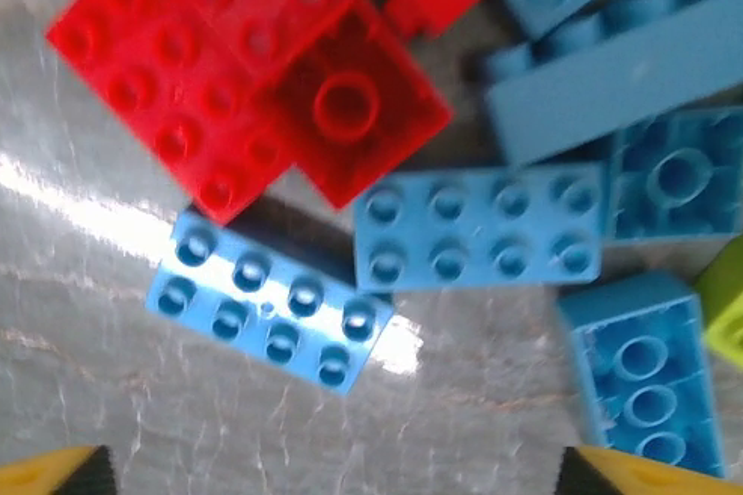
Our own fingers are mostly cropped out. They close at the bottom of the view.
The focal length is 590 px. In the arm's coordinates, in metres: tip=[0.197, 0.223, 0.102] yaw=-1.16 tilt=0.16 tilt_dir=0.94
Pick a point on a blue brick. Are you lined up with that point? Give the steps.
Blue brick: at (267, 320)
Spot straight below the gripper: (355, 299)
Offset right in the picture ≈ -0.024 m
Offset up in the picture ≈ -0.008 m
Picture right, in the arm's axes = (cos(yaw), sin(yaw)) = (cos(-1.16), sin(-1.16)) = (0.399, -0.917)
Picture up, in the arm's axes = (-sin(yaw), cos(yaw)) = (0.917, 0.399)
Move = offset right * picture right + offset up * picture up = -0.024 * (0.399, -0.917) + (-0.008) * (0.917, 0.399) = (-0.017, 0.019) m
Target = tip + move = (0.197, 0.223) + (-0.017, 0.019) = (0.180, 0.242) m
Length of the move = sqrt((-0.017)^2 + 0.019^2) = 0.025 m
Lined up (within 0.02 m)? 0.025 >= 0.02, so no
